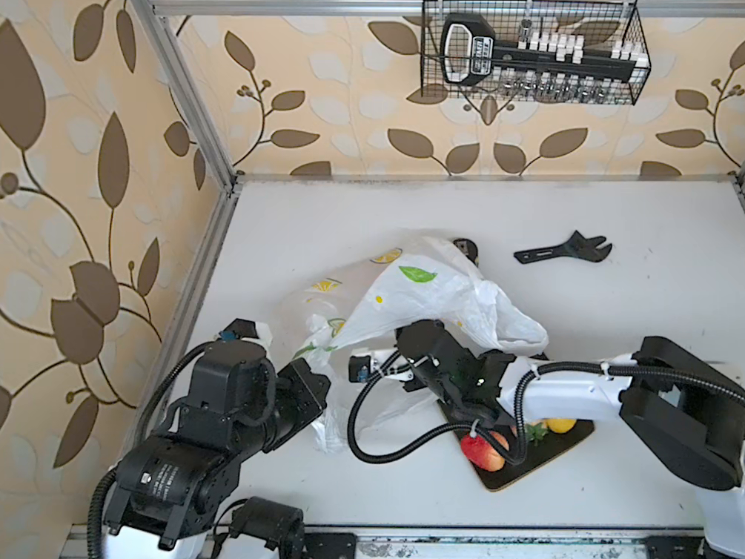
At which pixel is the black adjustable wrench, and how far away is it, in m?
(594, 249), 1.095 m
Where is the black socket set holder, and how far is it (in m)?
(471, 50), 0.856 m
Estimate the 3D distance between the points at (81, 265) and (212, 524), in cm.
51.7
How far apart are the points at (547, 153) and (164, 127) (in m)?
0.782
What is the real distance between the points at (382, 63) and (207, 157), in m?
0.467
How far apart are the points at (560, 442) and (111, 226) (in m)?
0.788
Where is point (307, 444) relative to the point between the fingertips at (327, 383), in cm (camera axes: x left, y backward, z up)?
0.9, 6.2, -5.5
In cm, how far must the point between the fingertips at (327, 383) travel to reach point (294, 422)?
11.0
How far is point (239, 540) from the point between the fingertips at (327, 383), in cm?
19.9
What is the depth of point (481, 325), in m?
0.772
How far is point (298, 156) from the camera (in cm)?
121.9
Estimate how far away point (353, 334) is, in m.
0.755
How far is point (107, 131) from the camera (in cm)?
86.5
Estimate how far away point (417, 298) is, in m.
0.840
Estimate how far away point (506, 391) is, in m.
0.634
